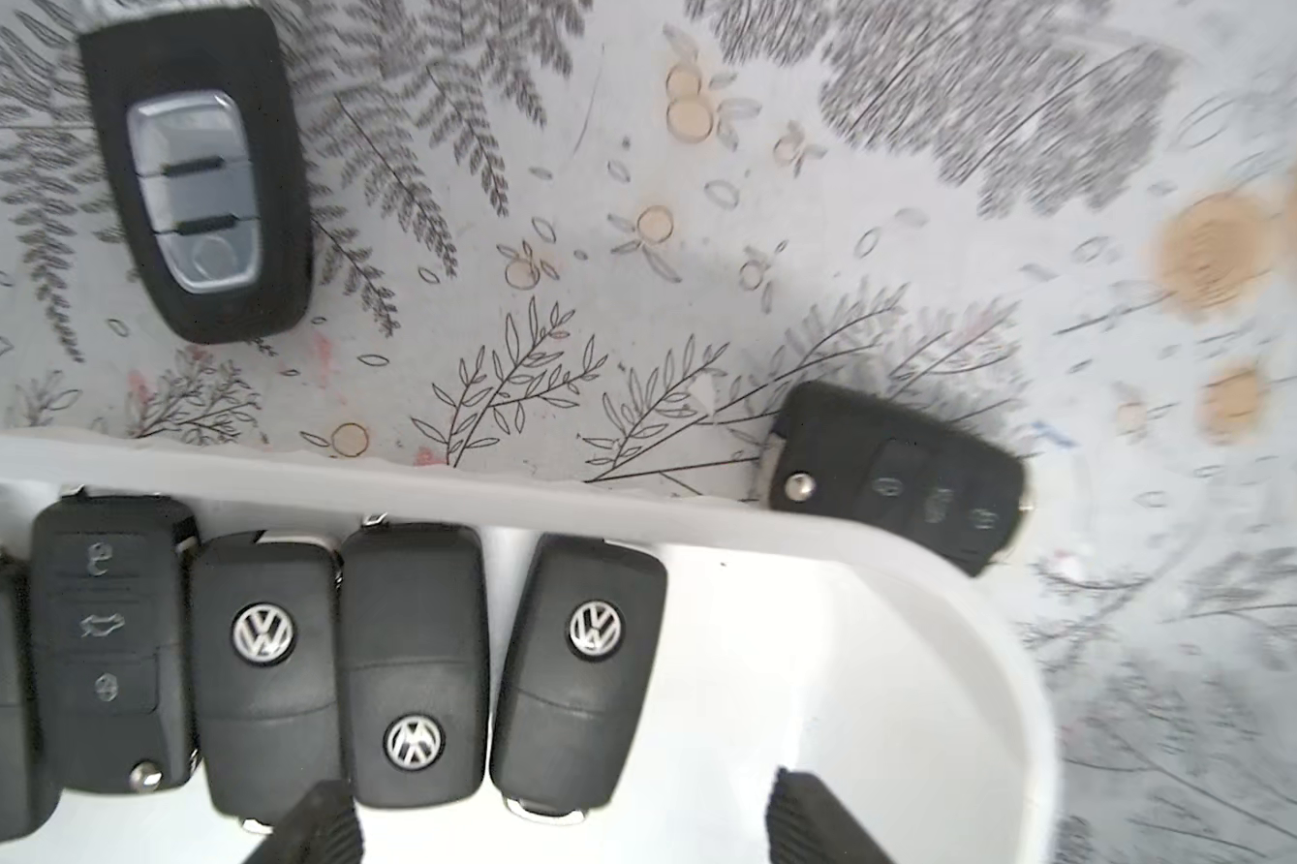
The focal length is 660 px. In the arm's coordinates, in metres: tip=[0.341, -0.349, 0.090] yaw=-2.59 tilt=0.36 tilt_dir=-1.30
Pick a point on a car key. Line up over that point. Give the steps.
Car key: at (579, 673)
Where the gripper would land: (528, 640)
Error right in the image ≈ 0.011 m
Error up in the image ≈ -0.008 m
Image right, in the arm's axes = (cos(yaw), sin(yaw)) = (cos(-2.59), sin(-2.59)) = (-0.852, -0.524)
Image up, in the arm's axes = (-sin(yaw), cos(yaw)) = (0.524, -0.852)
Move = error right × image right + error up × image up = 0.011 × (-0.852, -0.524) + (-0.008) × (0.524, -0.852) = (-0.014, 0.001) m
Target = tip + move = (0.341, -0.349) + (-0.014, 0.001) = (0.327, -0.348) m
Distance to move = √((-0.014)² + 0.001²) = 0.014 m
Lined up before the move (within 0.02 m)? 0.014 < 0.02, so yes
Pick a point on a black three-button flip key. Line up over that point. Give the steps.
Black three-button flip key: at (894, 477)
Where the gripper would land: (528, 640)
Error right in the image ≈ 0.084 m
Error up in the image ≈ 0.034 m
Image right, in the arm's axes = (cos(yaw), sin(yaw)) = (cos(-2.59), sin(-2.59)) = (-0.852, -0.524)
Image up, in the arm's axes = (-sin(yaw), cos(yaw)) = (0.524, -0.852)
Move = error right × image right + error up × image up = 0.084 × (-0.852, -0.524) + 0.034 × (0.524, -0.852) = (-0.054, -0.073) m
Target = tip + move = (0.341, -0.349) + (-0.054, -0.073) = (0.287, -0.422) m
Distance to move = √((-0.054)² + (-0.073)²) = 0.091 m
Lined up before the move (within 0.02 m)? 0.091 ≥ 0.02, so no
